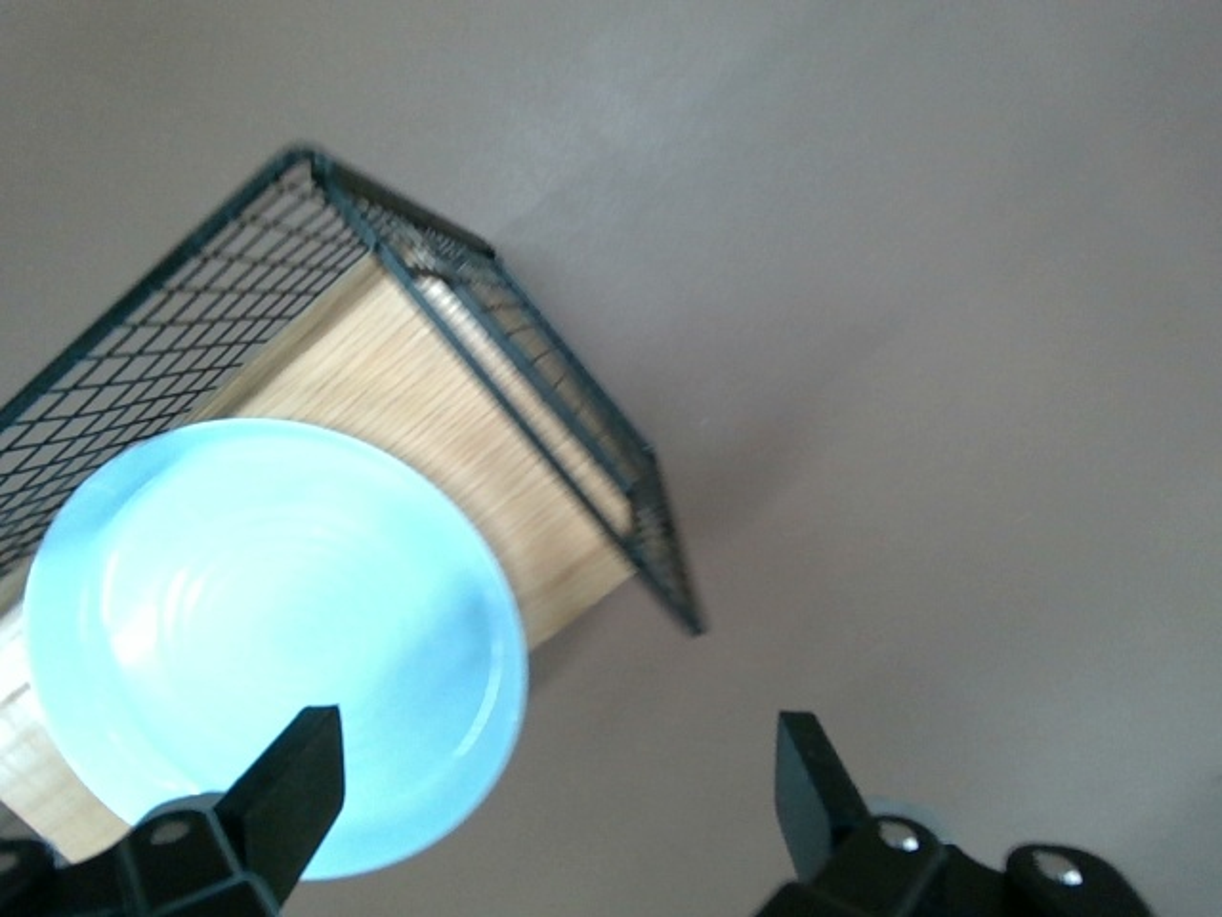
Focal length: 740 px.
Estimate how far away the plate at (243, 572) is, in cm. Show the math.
Real span ≈ 18.4 cm
Edge pixels: (32, 565), (522, 718)
Span in pixels = √((522 − 32)² + (718 − 565)²) = 513 px
Depth = focal length × real span / span in pixels = 740 × 18.4 / 513 = 26.5 cm
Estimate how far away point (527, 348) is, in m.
0.40
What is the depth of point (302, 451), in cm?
26.5
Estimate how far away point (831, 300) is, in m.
0.42
